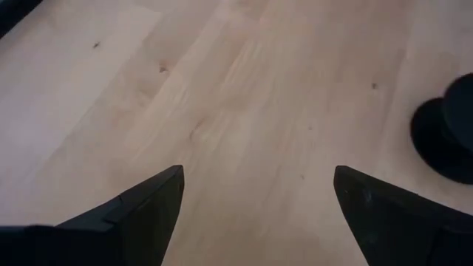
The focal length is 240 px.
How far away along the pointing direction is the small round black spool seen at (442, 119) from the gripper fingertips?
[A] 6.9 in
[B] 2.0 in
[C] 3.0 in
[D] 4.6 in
B
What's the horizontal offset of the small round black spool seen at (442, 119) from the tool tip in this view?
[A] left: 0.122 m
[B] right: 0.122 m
B
